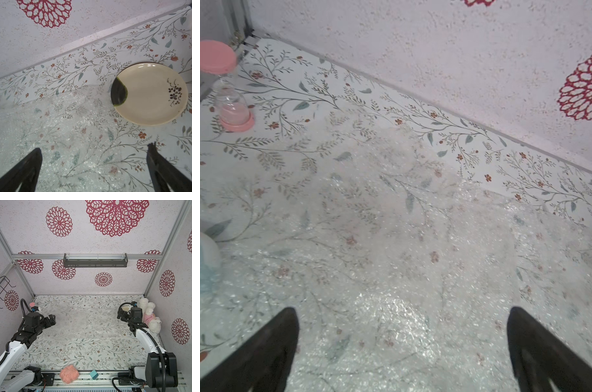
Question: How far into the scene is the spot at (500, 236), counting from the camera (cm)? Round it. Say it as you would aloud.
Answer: Thirty-eight centimetres.

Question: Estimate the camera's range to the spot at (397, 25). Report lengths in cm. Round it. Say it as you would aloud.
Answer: Forty centimetres.

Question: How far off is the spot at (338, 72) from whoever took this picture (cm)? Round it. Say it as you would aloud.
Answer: Forty-five centimetres.

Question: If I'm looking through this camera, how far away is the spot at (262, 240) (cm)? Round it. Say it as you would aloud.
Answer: Twenty-eight centimetres.

